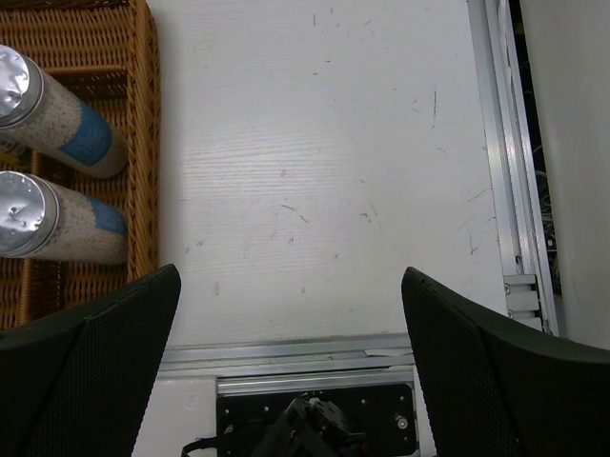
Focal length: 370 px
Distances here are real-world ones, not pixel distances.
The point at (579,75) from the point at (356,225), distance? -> Approximately 30.7 cm.
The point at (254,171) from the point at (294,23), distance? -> Approximately 18.7 cm.
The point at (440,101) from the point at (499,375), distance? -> Approximately 41.3 cm.
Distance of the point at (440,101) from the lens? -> Approximately 42.7 cm.
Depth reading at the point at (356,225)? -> Approximately 40.8 cm.
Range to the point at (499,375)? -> Approximately 7.5 cm.
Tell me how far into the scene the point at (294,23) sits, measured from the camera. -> Approximately 43.7 cm.
